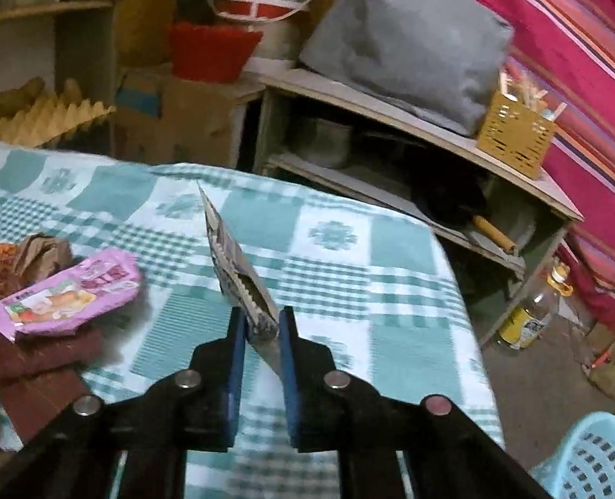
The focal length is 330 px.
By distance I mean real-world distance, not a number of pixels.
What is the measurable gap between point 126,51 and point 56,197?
1.803 feet

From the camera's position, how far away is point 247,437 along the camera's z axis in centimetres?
17.2

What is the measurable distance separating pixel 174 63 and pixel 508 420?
4.281 feet

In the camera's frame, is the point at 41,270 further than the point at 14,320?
Yes

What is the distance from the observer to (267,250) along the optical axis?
308mm

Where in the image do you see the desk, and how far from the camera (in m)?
(394, 253), 0.346 m

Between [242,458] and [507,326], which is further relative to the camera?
[507,326]

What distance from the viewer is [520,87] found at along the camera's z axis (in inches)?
21.06

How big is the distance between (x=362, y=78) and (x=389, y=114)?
18.7 cm

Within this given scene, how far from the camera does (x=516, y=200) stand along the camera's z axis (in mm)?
684

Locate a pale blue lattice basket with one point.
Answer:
(604, 479)

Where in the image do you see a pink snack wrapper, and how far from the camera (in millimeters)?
(71,299), 179 millimeters

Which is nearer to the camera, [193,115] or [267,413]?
[267,413]

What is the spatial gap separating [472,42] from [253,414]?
2.417ft

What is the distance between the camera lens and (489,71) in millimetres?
554

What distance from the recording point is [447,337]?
0.879ft

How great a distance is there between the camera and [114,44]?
54.1cm

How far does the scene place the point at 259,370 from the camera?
0.691ft

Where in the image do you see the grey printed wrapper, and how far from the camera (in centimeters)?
(235, 269), 13.1 centimeters

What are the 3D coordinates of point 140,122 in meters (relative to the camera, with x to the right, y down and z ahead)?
(-0.374, -0.289, 0.647)

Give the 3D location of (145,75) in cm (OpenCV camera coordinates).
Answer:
(-34.6, -38.4, 59.3)
